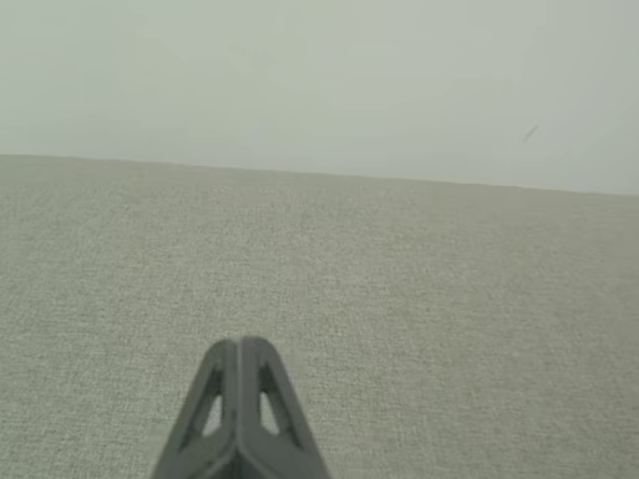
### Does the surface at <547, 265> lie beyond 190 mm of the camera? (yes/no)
yes

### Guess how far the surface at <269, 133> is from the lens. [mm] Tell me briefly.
That's 647 mm.

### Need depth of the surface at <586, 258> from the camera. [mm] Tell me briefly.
About 389 mm from the camera.

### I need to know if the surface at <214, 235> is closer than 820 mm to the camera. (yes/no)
yes

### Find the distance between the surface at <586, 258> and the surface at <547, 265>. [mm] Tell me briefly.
approx 33 mm

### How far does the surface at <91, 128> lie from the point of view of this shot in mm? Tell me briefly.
I'd say 627 mm.

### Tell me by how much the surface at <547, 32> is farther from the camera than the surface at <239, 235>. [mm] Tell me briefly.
Around 265 mm deeper.

